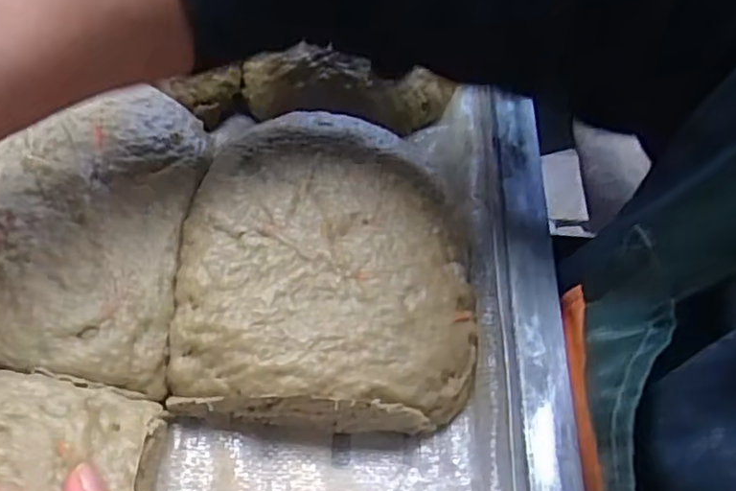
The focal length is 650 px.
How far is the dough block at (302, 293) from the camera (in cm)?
31.1
